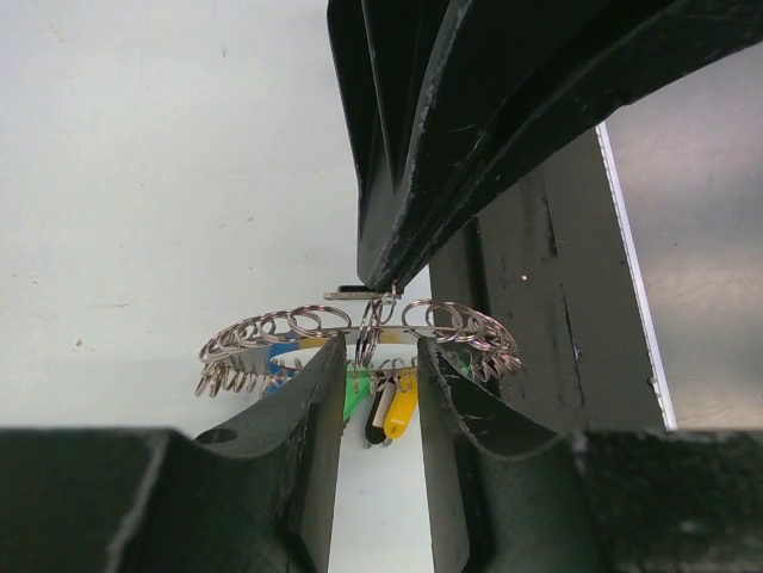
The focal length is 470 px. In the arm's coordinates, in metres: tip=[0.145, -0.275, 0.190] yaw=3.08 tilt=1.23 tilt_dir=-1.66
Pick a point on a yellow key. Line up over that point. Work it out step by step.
Yellow key: at (407, 396)
Spot straight below the gripper: (364, 405)
Error right in the image ≈ 0.029 m
Error up in the image ≈ 0.005 m
Image right, in the arm's axes = (cos(yaw), sin(yaw)) = (cos(3.08), sin(3.08)) = (-0.998, 0.062)
Image up, in the arm's axes = (-sin(yaw), cos(yaw)) = (-0.062, -0.998)
Move = error right · image right + error up · image up = 0.029 · (-0.998, 0.062) + 0.005 · (-0.062, -0.998) = (-0.029, -0.003) m
Goal = tip + move = (0.145, -0.275) + (-0.029, -0.003) = (0.116, -0.278) m
Length of the move = √((-0.029)² + (-0.003)²) = 0.029 m
Already lined up (within 0.02 m)? 0.029 ≥ 0.02, so no
